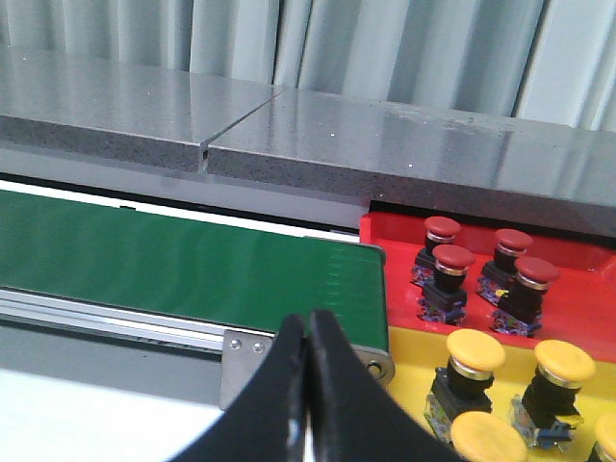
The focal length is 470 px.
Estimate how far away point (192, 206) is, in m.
0.657
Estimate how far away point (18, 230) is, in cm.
40.4
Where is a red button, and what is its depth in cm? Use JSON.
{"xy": [535, 269], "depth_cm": 42.0}
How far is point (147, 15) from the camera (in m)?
1.233
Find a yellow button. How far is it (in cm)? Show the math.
Location: (482, 438)
Opposite edges: (450, 436), (520, 436)
Apparent size = 520 - 450 = 70 px
True size: about 3.6 cm
Distance from the camera = focal length * true size / apparent size = 470 * 3.6 / 70 = 24.2 cm
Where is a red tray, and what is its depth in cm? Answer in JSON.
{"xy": [580, 300], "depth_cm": 53.4}
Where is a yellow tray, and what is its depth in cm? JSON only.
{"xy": [418, 351], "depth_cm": 40.0}
